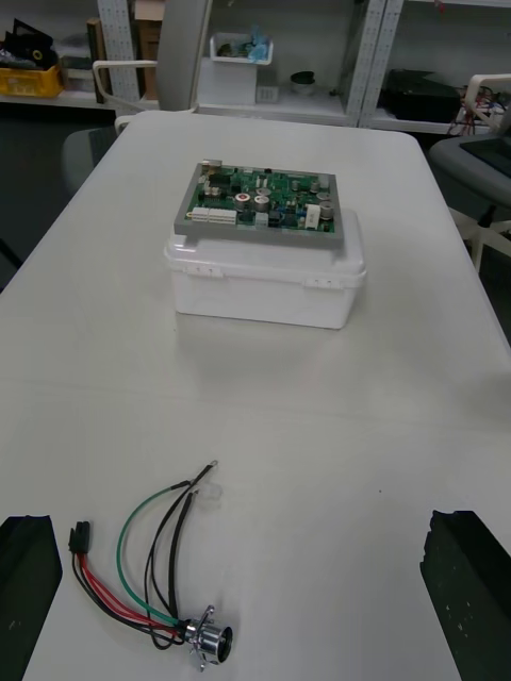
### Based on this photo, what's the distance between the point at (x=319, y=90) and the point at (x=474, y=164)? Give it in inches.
68.9 inches.

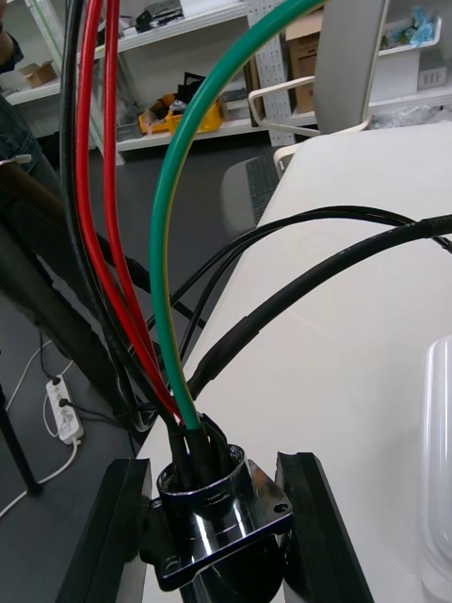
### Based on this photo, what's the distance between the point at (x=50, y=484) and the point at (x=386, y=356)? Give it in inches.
44.4 inches.

